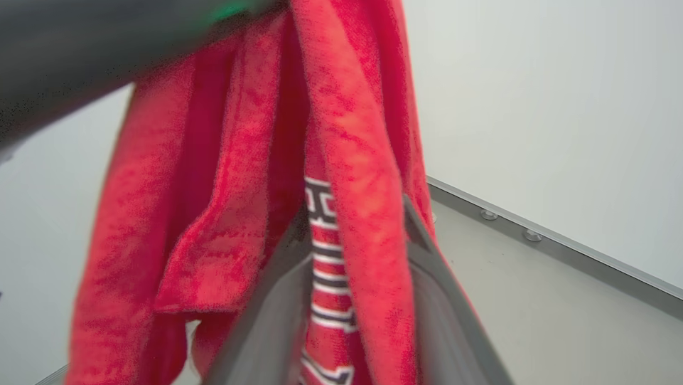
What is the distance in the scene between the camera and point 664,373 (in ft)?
1.75

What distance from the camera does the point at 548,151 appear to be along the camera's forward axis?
0.59 metres

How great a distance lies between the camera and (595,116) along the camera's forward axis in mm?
516

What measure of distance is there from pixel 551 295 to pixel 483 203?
0.21 meters

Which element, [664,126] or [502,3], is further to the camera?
[502,3]

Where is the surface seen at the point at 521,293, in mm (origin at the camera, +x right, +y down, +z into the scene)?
(340, 191, 666)

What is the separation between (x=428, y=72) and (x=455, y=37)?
0.289ft

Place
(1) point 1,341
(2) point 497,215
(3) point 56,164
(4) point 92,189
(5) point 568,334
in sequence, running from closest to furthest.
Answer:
(3) point 56,164, (4) point 92,189, (1) point 1,341, (5) point 568,334, (2) point 497,215

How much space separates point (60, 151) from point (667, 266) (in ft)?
2.87

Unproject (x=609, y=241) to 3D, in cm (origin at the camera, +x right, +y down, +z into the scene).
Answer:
(45.8, 8.4, 58.9)

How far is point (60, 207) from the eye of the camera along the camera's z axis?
426 mm

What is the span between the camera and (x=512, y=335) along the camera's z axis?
601 millimetres

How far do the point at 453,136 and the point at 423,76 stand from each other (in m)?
0.14

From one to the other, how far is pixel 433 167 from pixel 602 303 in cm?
40.5

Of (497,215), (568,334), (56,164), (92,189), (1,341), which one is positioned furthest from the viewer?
(497,215)

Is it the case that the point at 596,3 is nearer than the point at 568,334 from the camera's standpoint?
Yes

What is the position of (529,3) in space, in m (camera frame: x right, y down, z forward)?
(0.286, -0.287, 0.505)

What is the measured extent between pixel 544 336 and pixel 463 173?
32.8cm

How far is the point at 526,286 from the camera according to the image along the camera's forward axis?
26.60 inches

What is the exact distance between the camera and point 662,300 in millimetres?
570

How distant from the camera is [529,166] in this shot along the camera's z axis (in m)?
0.63

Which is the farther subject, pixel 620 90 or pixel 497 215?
pixel 497 215

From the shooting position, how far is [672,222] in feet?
1.67
